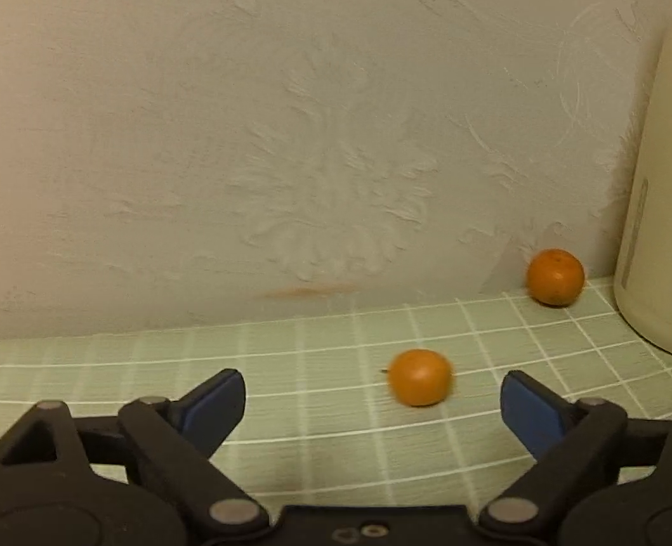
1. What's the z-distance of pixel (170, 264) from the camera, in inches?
around 12.9 inches
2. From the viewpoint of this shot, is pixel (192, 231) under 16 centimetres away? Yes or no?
no
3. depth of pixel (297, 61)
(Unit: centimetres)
around 27.1 centimetres
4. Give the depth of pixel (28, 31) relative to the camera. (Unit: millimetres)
around 238 millimetres
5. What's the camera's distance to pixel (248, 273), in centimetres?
around 33.7 centimetres
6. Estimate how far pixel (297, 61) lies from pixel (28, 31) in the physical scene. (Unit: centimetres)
around 19.1 centimetres
